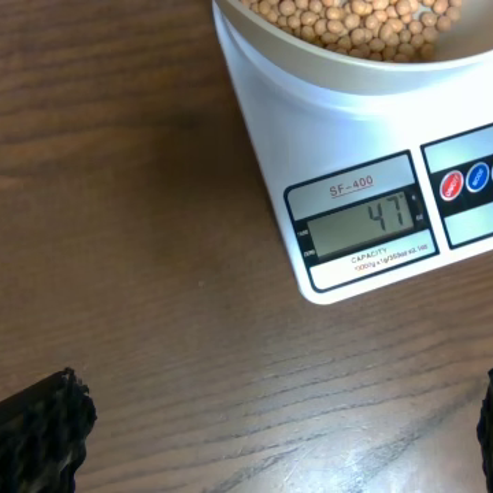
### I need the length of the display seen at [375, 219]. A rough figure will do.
2 in

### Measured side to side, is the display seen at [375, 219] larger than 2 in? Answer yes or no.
no

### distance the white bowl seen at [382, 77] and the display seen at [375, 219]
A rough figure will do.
3 in

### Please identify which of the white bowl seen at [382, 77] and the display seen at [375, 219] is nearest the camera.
the white bowl

